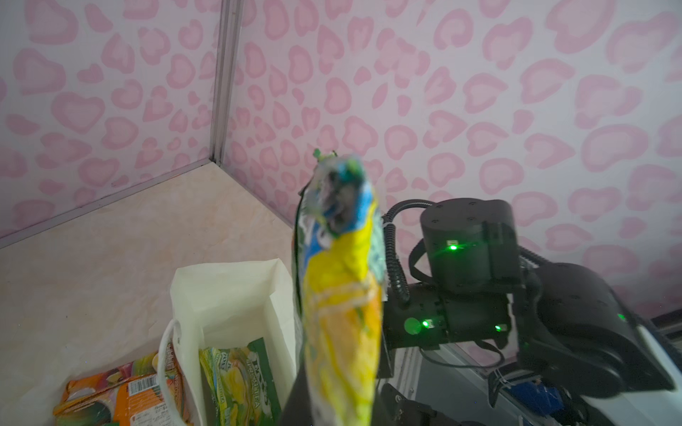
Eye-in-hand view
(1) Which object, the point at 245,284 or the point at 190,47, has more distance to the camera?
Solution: the point at 190,47
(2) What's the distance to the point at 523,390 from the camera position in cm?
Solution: around 63.0 centimetres
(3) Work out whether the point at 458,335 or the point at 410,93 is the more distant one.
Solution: the point at 410,93
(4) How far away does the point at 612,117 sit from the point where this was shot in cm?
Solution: around 36.0 centimetres
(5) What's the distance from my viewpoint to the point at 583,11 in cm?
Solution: around 33.0 centimetres
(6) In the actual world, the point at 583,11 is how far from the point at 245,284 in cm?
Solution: around 58.4 centimetres
